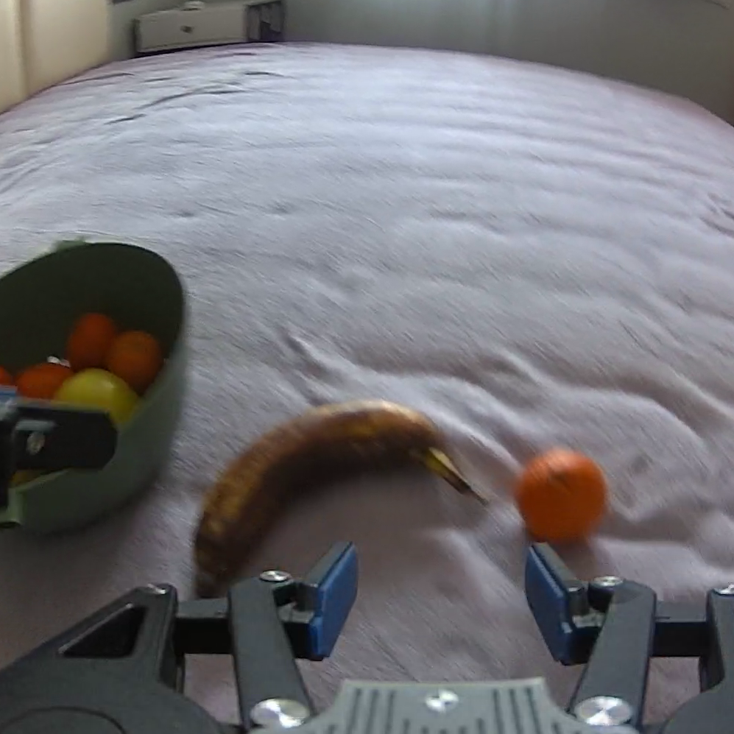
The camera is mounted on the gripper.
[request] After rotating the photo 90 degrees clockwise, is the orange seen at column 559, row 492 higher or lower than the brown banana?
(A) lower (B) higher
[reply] (A) lower
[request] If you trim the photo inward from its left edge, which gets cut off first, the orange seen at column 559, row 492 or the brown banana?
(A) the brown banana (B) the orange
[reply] (A) the brown banana
